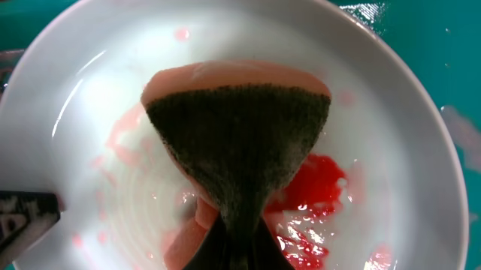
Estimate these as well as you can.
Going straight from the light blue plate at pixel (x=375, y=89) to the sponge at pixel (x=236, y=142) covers 0.058m.
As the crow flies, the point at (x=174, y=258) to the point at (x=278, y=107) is 0.092m.
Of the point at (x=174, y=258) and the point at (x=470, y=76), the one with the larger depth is the point at (x=174, y=258).
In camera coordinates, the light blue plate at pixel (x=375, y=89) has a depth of 0.090m.
